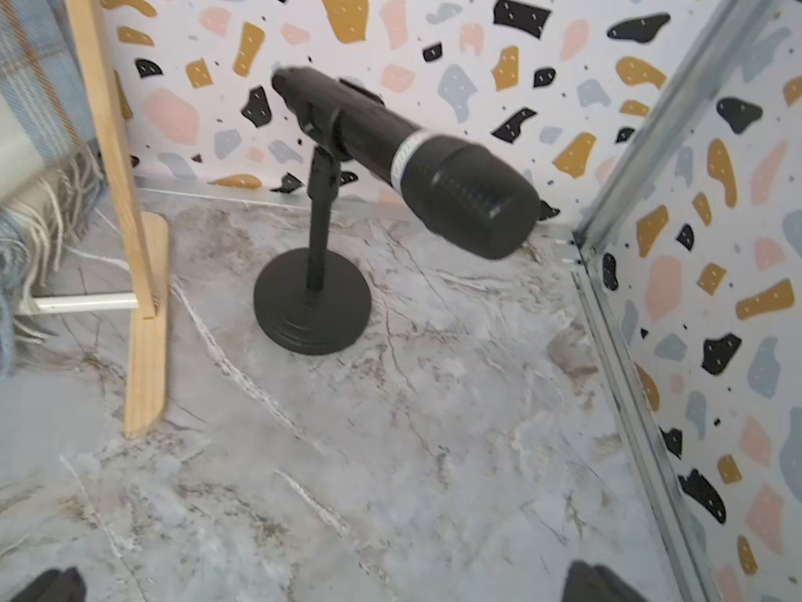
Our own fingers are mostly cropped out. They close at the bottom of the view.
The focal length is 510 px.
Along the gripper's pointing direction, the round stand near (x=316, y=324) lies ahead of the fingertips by 329mm.
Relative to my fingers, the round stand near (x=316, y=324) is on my left.
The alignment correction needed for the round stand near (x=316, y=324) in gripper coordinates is 14mm to the left and 130mm down.
